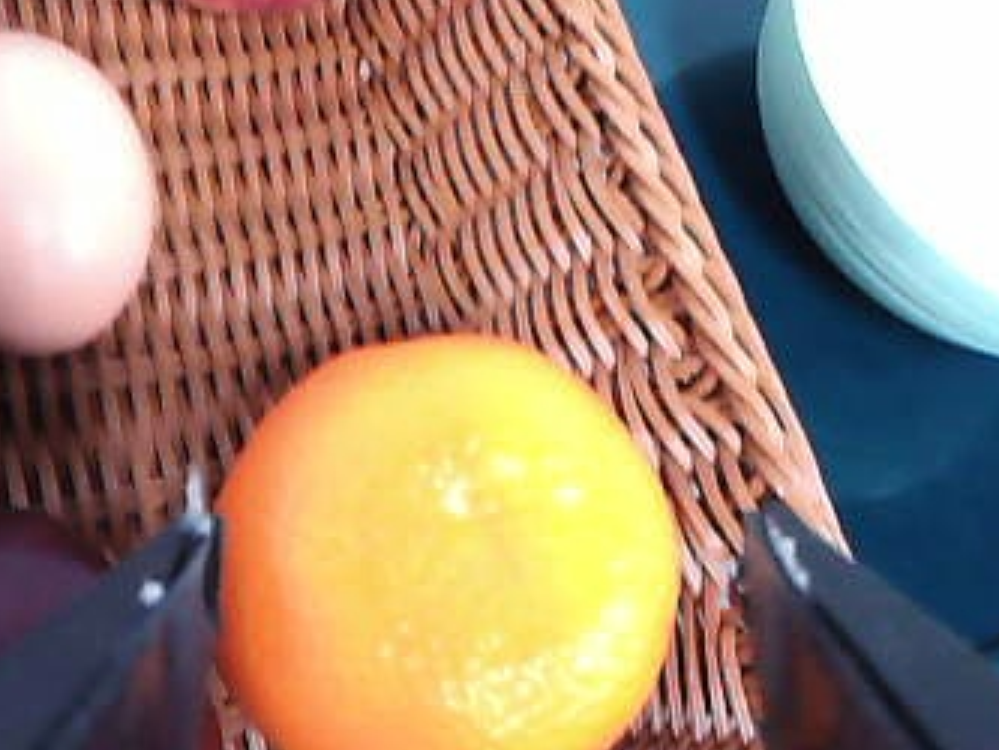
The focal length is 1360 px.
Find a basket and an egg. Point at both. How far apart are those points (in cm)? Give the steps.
Basket: pixel (427, 151), depth ~ 29.8 cm
Egg: pixel (19, 178), depth ~ 23.0 cm
Gap in the image plane ~ 6.6 cm
Depth gap = 29.8 - 23.0 = 6.8 cm
Straight-line distance = sqrt(gap in the image plane**2 + depth gap**2) = sqrt(6.6**2 + 6.8**2) = 9.5 cm
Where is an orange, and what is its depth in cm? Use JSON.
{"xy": [445, 523], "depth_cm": 20.8}
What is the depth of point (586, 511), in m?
0.214
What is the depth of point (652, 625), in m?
0.216
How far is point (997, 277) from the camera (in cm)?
28.4
